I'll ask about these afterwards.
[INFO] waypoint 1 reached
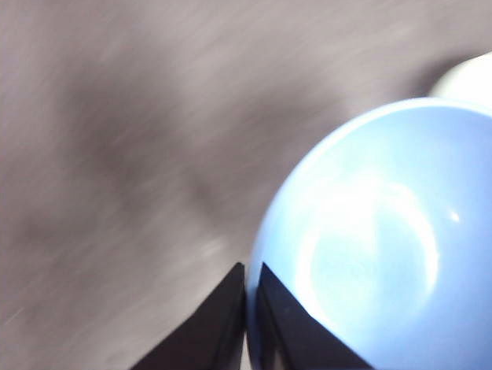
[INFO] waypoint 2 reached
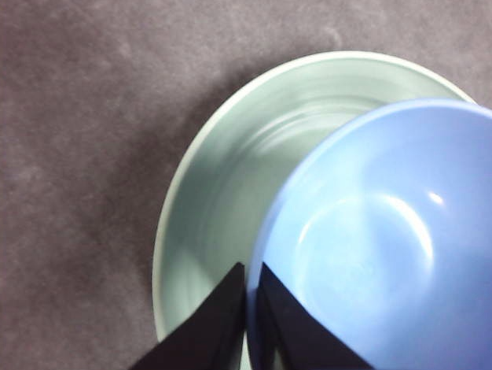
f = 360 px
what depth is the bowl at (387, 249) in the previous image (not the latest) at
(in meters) 0.163
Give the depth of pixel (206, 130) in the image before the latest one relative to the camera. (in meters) 0.257
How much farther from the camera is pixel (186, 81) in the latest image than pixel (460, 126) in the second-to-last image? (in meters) 0.044
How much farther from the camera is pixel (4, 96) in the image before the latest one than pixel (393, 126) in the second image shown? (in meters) 0.106
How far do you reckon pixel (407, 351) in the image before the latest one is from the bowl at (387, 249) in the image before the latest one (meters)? 0.045
